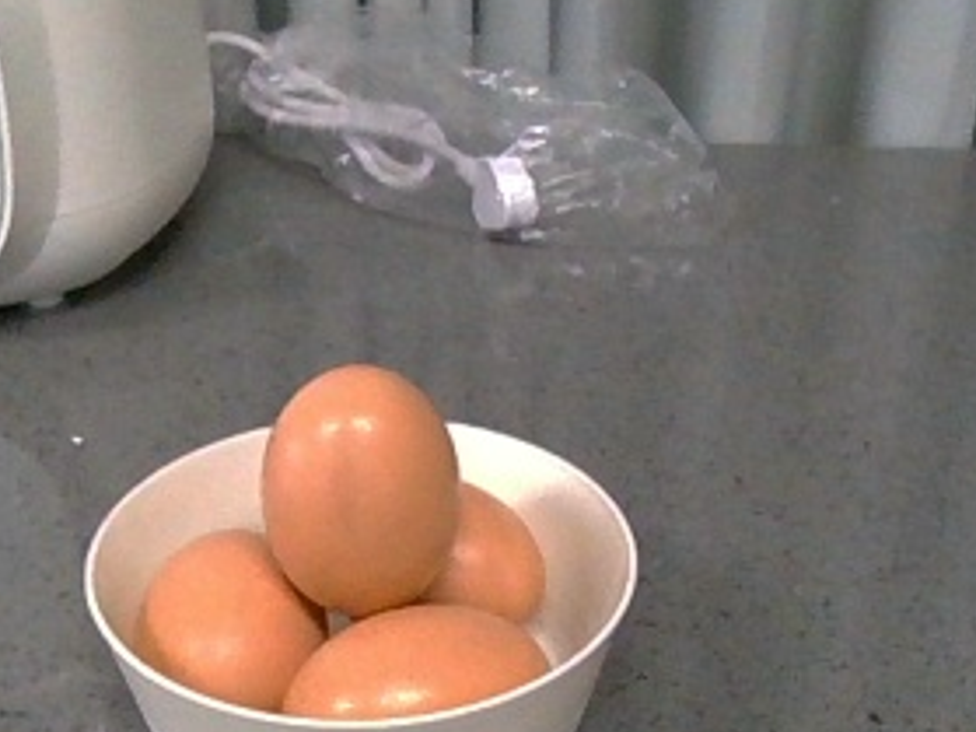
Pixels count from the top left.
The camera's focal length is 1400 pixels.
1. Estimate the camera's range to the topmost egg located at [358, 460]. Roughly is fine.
Roughly 28 cm from the viewpoint.
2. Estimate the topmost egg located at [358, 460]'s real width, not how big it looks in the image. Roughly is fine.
Somewhere near 4 cm.
